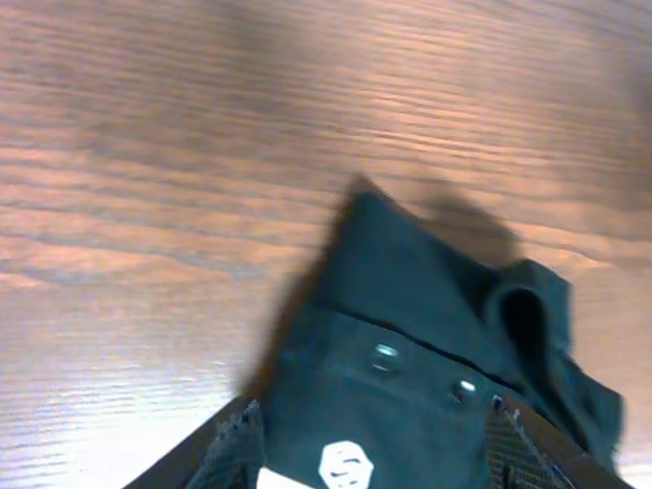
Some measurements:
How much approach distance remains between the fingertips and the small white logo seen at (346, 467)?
8 cm
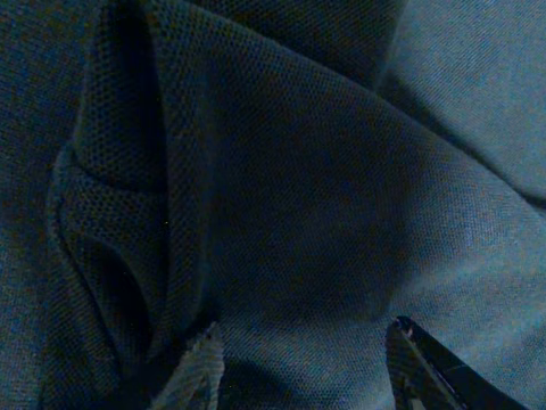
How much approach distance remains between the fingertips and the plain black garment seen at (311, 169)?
2 cm
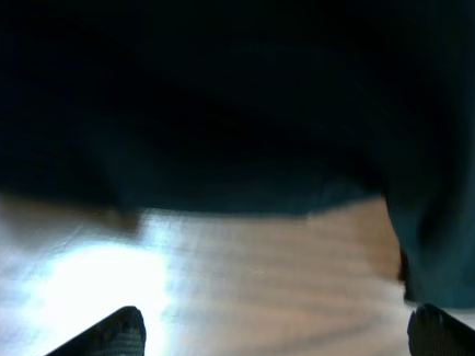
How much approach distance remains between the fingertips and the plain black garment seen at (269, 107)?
4 cm
